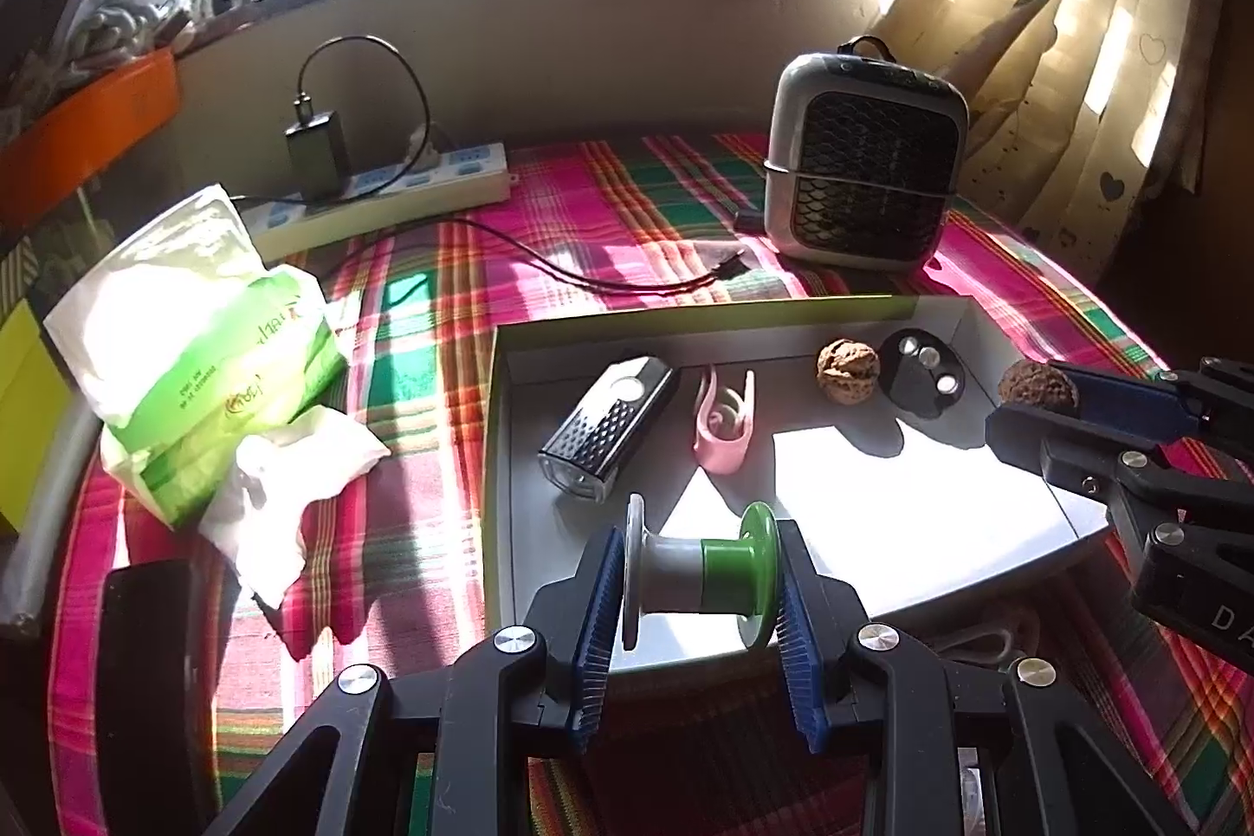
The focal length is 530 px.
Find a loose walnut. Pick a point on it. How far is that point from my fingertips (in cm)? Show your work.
Where the fingertips would meet: at (690, 539), depth ≈ 13.1 cm
Loose walnut: at (847, 360), depth ≈ 22.1 cm
Forward = object depth - fingertip depth = 22.1 - 13.1 = 9.0 cm
Right of the fingertips ≈ 6.7 cm
Down from the fingertips ≈ -5.2 cm
Distance = √(forward² + right² + down²) = √(9.0² + 6.7² + (-5.2)²) = 12.4 cm
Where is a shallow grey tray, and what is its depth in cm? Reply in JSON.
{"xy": [954, 541], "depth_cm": 19.0}
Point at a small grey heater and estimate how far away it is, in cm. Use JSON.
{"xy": [866, 176], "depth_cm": 27.4}
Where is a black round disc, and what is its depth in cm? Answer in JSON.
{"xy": [925, 371], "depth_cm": 23.3}
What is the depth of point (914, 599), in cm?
17.3
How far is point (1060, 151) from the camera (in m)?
0.557
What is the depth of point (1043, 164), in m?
0.584
